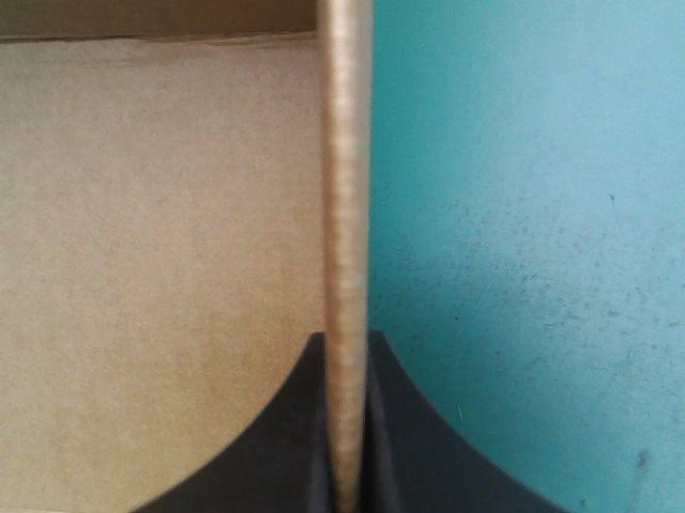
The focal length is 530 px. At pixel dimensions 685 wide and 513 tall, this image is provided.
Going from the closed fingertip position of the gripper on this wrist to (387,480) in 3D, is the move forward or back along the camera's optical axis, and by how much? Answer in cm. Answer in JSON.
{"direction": "back", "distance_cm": 5.4}

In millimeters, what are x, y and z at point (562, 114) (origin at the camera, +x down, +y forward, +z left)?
(-76, 344, -143)

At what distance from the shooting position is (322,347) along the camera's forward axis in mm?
107

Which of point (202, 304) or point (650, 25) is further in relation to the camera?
point (650, 25)

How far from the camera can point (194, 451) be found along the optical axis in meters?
0.18

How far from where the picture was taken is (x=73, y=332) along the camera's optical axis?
18.5 cm

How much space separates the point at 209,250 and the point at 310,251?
0.03m

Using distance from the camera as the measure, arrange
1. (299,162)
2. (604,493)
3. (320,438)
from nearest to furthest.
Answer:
(320,438) → (299,162) → (604,493)

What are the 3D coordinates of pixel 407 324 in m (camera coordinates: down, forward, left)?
(0.060, 0.345, -0.043)

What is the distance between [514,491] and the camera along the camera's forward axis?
0.06m

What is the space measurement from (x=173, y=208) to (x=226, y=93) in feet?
0.14

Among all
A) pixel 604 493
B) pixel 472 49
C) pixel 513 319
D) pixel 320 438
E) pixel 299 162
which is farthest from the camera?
pixel 472 49

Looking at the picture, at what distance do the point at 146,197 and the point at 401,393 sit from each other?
122 mm

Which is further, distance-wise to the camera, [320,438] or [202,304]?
[202,304]

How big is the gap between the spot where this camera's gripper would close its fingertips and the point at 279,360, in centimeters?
6.3

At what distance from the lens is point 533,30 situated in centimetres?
36.7

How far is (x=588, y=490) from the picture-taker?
0.28m

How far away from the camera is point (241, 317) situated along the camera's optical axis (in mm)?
180

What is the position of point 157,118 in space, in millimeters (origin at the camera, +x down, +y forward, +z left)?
(-38, 175, 60)

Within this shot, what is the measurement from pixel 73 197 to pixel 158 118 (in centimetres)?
4.0

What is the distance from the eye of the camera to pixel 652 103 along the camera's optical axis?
1.066 ft

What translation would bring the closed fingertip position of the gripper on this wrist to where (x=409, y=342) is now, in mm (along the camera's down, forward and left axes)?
(39, 219, -43)

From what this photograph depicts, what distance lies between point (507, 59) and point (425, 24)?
0.07 meters

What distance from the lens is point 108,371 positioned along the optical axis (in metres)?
0.18

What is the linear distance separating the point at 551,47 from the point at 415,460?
35.2 centimetres

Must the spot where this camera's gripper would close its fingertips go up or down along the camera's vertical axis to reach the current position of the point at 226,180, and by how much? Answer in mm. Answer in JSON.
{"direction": "up", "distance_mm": 49}

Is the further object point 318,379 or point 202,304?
point 202,304
